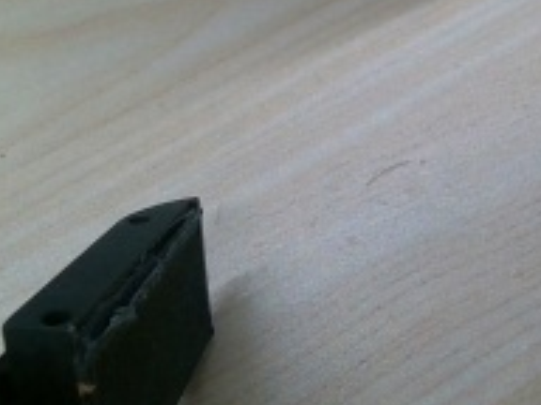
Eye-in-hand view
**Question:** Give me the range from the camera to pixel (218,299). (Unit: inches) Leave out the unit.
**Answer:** 4.2

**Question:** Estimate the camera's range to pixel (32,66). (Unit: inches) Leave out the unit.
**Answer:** 5.5

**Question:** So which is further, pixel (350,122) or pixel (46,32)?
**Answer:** pixel (46,32)

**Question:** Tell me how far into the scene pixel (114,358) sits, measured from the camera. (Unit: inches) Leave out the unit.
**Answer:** 2.6

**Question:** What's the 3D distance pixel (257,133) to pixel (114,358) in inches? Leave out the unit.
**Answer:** 2.6

